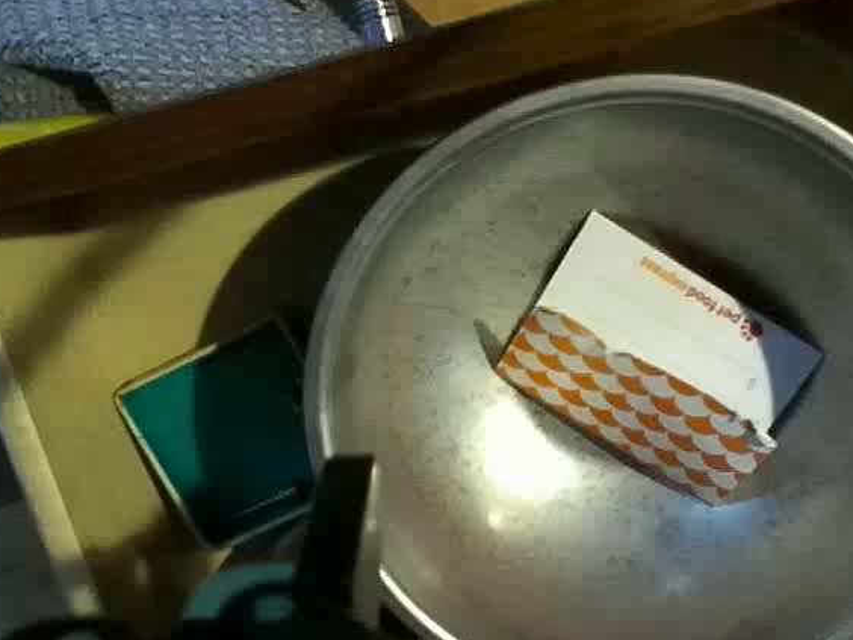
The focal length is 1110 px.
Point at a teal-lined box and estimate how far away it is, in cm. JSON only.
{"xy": [221, 434], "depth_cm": 41.0}
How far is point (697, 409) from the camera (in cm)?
36.0
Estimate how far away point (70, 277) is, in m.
0.395
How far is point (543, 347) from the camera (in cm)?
37.3
